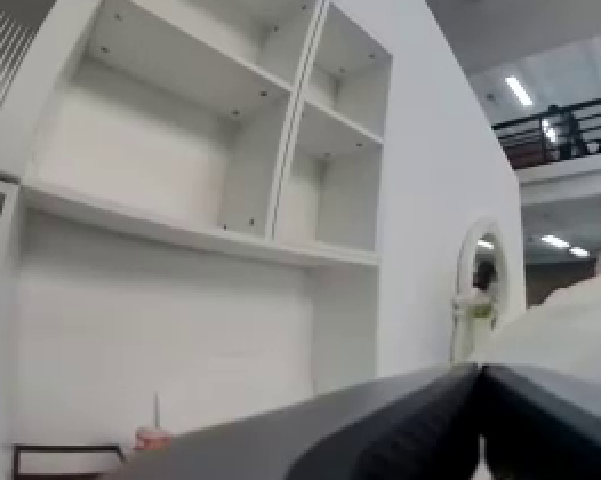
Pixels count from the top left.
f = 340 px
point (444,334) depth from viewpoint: 1.40 m
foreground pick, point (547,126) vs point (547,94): point (547,126)
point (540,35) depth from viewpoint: 3.82 m
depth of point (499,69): 4.66 m
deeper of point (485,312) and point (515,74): point (515,74)
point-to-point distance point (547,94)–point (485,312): 5.61 m
